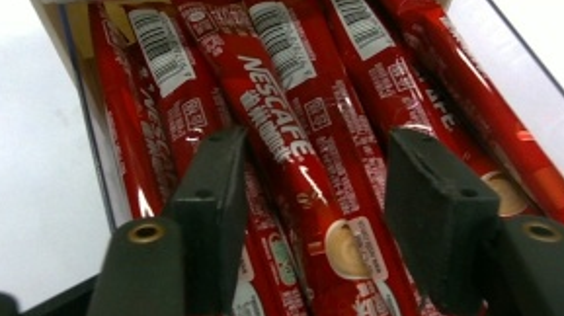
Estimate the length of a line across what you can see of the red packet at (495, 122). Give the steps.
Real size ≈ 1.1 cm
Endpoints: (480, 133), (511, 111)
Size in the image = √((511 - 480)² + (133 - 111)²) = 38 px
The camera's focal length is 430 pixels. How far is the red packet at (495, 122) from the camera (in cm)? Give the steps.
Distance = focal length × real size / size in the image = 430 × 1.1 / 38 = 12.4 cm
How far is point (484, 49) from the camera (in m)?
0.231
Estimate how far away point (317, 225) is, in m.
0.098
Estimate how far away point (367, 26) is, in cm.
13.9
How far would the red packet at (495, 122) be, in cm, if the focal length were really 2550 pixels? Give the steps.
Distance = focal length × real size / size in the image = 2550 × 1.1 / 38 = 73.8 cm
